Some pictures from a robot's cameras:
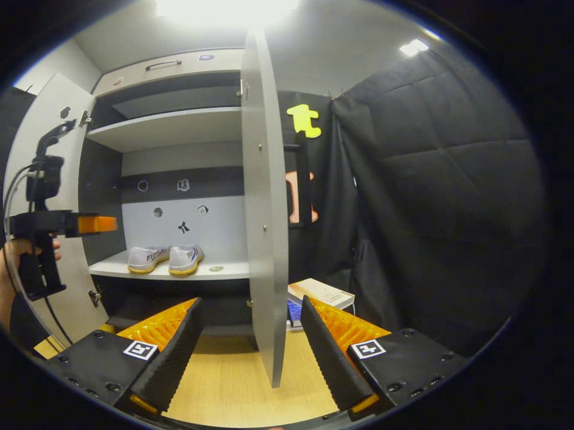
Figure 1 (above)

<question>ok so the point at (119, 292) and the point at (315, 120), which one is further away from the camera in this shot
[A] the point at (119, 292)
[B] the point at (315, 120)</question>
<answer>[B] the point at (315, 120)</answer>
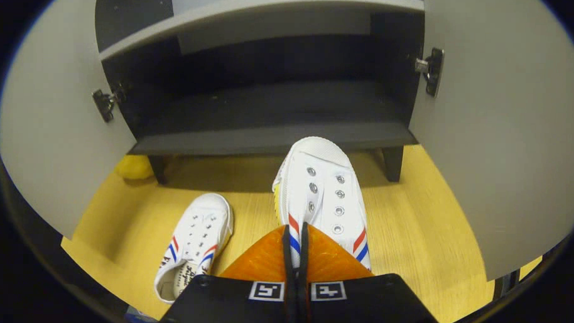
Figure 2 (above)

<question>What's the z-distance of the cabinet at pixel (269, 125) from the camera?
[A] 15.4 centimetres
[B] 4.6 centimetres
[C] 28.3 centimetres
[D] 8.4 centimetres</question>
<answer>[C] 28.3 centimetres</answer>
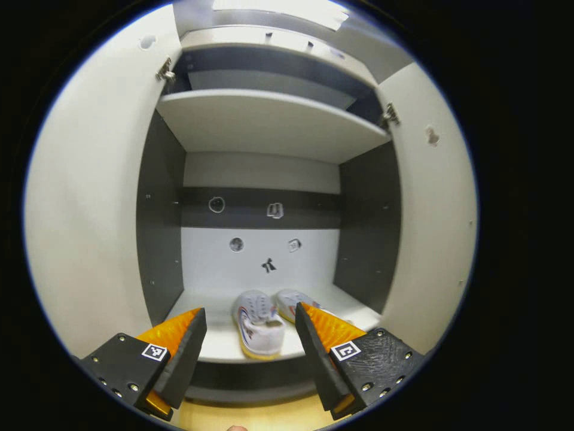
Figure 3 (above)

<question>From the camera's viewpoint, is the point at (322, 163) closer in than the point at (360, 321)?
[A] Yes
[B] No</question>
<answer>[B] No</answer>
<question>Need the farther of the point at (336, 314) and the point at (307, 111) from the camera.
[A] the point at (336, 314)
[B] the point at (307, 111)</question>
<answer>[A] the point at (336, 314)</answer>
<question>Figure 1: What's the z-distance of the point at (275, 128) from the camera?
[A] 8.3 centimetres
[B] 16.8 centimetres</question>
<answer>[B] 16.8 centimetres</answer>
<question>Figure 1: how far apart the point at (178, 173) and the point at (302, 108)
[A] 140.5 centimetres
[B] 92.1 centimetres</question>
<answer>[B] 92.1 centimetres</answer>
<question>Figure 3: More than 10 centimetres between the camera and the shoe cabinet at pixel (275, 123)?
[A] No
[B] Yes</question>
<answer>[B] Yes</answer>
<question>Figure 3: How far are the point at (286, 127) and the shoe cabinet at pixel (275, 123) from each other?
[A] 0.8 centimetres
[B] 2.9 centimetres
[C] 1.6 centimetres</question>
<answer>[B] 2.9 centimetres</answer>
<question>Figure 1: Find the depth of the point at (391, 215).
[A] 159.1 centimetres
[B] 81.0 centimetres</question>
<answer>[B] 81.0 centimetres</answer>
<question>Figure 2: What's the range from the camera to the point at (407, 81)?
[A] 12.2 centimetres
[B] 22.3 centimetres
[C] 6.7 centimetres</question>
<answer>[B] 22.3 centimetres</answer>
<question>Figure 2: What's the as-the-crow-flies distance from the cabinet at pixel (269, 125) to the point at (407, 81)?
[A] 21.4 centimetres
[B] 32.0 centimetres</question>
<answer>[A] 21.4 centimetres</answer>
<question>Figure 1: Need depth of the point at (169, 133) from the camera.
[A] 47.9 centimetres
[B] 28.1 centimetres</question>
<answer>[A] 47.9 centimetres</answer>
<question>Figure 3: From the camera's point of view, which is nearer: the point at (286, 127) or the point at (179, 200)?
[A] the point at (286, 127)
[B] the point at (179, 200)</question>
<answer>[A] the point at (286, 127)</answer>
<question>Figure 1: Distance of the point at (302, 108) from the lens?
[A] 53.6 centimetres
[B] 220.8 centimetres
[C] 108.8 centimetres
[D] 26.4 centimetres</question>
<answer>[C] 108.8 centimetres</answer>
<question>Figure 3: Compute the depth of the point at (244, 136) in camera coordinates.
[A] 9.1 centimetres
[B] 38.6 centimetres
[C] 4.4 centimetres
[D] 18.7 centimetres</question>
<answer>[B] 38.6 centimetres</answer>
